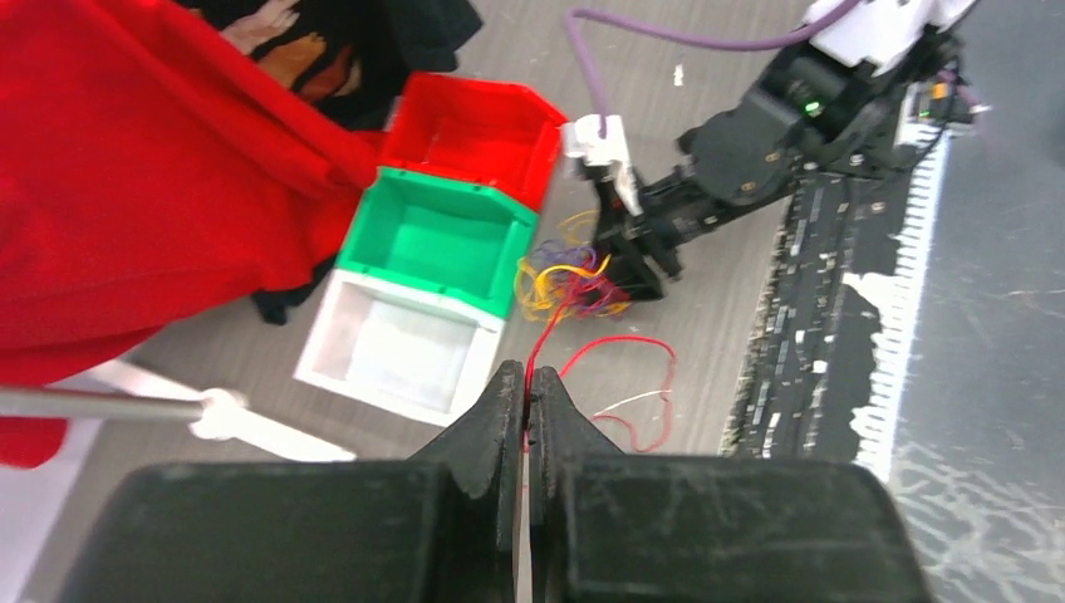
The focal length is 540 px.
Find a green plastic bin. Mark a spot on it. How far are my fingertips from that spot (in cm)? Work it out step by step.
Where the fingertips would meet: pixel (523, 370), depth: about 14.9 cm
Green plastic bin: pixel (441, 233), depth: about 64.2 cm
Forward = object depth - fingertip depth = 64.2 - 14.9 = 49.3 cm
Right of the fingertips: about -10.5 cm
Down from the fingertips: about -10.3 cm
Straight-line distance = sqrt(forward^2 + right^2 + down^2) = sqrt(49.3^2 + (-10.5)^2 + (-10.3)^2) = 51.4 cm
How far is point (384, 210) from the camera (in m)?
0.613
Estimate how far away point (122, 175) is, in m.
0.375
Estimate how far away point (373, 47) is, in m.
0.590
